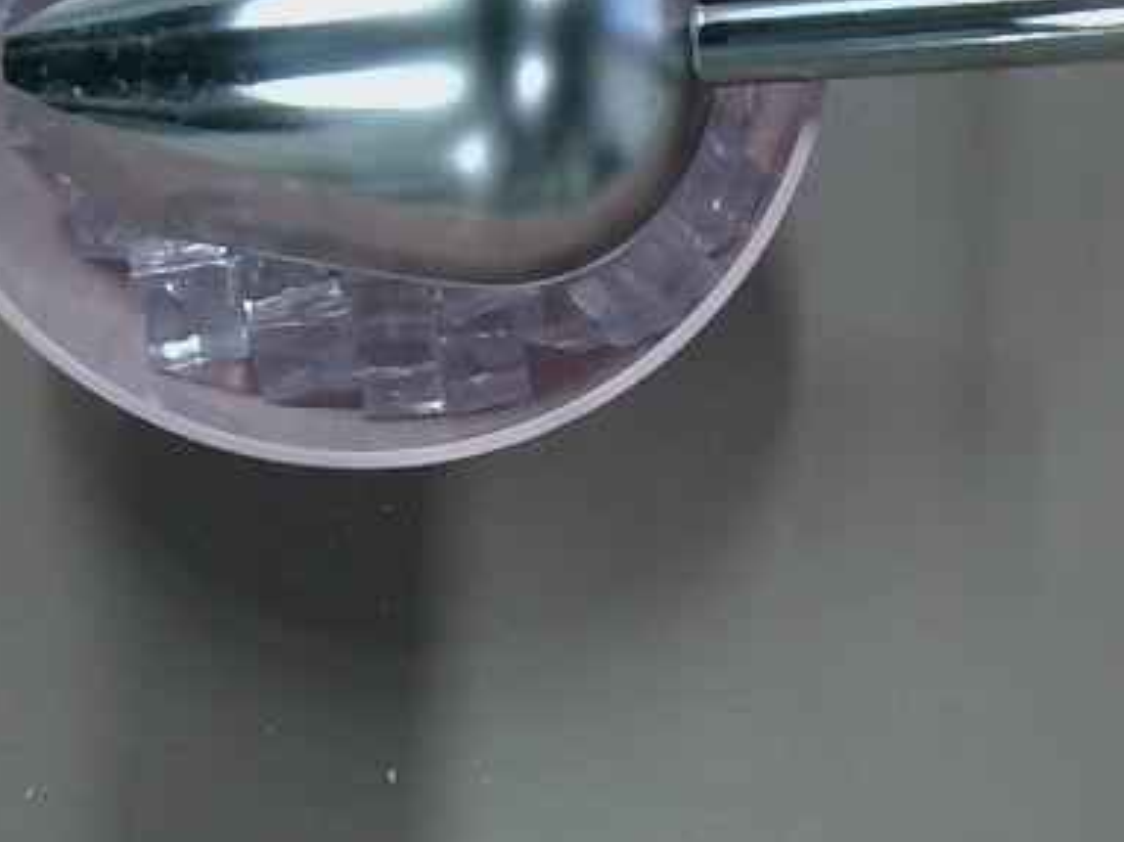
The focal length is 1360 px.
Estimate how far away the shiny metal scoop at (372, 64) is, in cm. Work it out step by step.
Real size ≈ 21.8 cm
Edges: (4, 64), (1049, 64)
Size in the image = 1049 - 4 = 1045 px
Depth = focal length * real size / size in the image = 1360 * 21.8 / 1045 = 28.4 cm
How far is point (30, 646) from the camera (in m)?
0.371
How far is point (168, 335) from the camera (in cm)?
31.1
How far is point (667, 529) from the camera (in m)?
0.380
